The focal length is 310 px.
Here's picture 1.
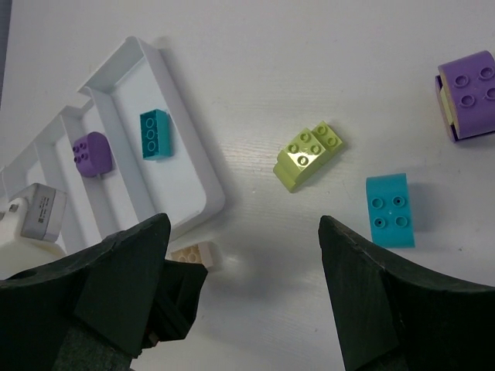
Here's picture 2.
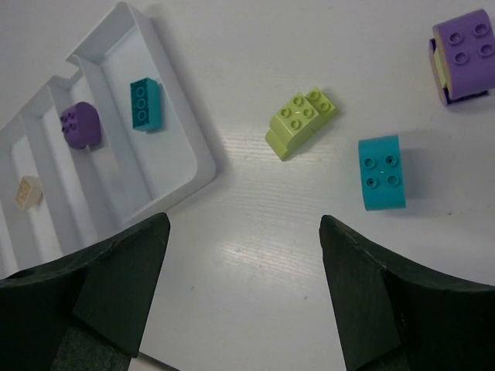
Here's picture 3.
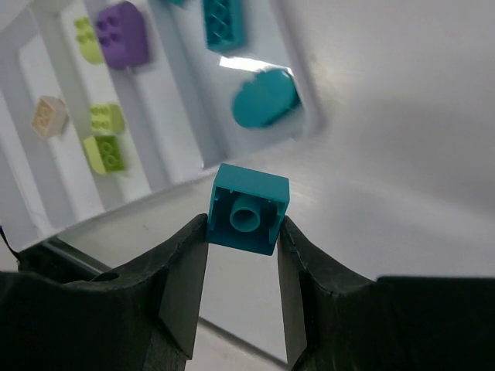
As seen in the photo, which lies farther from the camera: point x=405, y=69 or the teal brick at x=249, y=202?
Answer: point x=405, y=69
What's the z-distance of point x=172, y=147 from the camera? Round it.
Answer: 35 centimetres
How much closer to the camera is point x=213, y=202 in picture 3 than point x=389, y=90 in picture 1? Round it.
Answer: 16 centimetres
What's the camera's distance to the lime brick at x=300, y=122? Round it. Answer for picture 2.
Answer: 29 centimetres
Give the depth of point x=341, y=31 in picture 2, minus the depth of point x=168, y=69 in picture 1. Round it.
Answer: -11 centimetres
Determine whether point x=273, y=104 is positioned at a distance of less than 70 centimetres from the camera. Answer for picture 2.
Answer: yes
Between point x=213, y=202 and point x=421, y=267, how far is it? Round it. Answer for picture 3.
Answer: 22 centimetres
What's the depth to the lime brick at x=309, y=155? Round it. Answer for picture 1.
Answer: 30 centimetres
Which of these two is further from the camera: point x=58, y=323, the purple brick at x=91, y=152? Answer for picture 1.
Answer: the purple brick at x=91, y=152
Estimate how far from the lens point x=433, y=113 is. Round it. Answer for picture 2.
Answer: 28 centimetres
